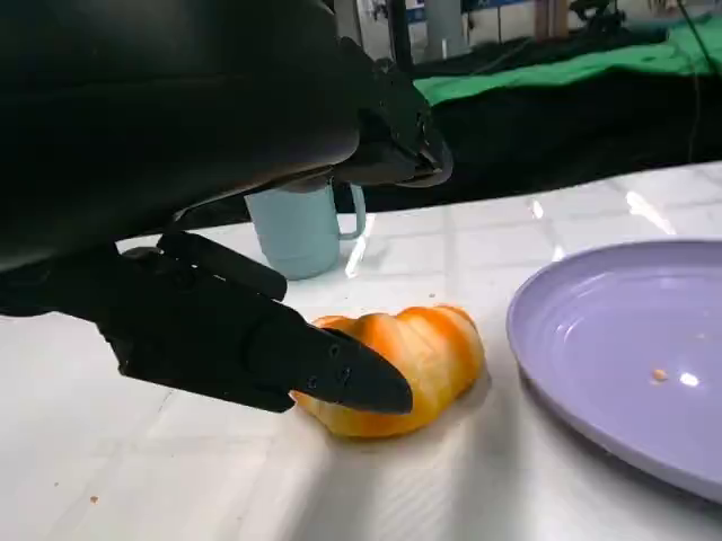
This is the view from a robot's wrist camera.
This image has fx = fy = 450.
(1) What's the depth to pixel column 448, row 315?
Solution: 236 mm
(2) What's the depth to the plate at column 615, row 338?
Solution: 239 mm
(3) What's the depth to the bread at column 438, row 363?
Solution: 211 mm
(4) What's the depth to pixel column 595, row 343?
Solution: 239 mm
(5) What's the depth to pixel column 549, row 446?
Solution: 192 mm
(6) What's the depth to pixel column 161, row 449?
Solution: 233 mm
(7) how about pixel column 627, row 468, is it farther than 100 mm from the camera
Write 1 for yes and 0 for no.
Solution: 1
